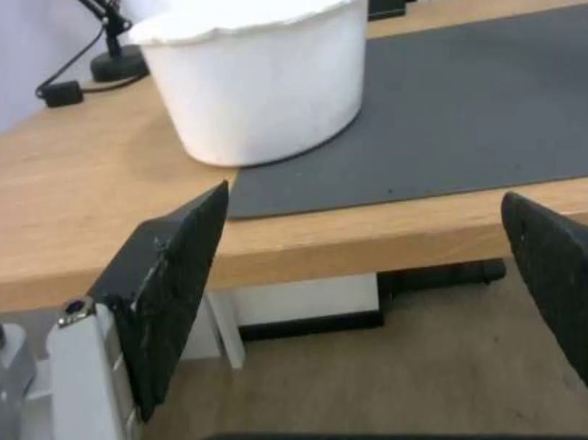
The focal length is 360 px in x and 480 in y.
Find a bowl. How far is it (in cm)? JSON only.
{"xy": [256, 71], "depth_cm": 27.0}
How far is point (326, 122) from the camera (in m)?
0.316
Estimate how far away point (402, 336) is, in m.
1.141
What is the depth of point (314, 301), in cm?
117.6
